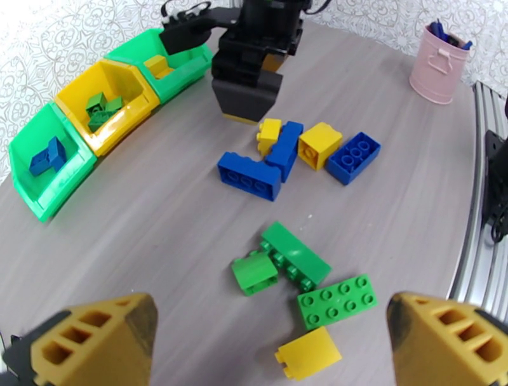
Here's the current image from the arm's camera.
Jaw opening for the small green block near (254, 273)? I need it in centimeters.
3.2
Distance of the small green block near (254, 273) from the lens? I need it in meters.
0.205
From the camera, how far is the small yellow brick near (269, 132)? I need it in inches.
11.4
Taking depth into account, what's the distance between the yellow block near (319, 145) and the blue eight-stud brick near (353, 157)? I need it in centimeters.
4.1
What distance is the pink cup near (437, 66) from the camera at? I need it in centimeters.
31.7
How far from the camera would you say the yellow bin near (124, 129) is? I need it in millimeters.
314
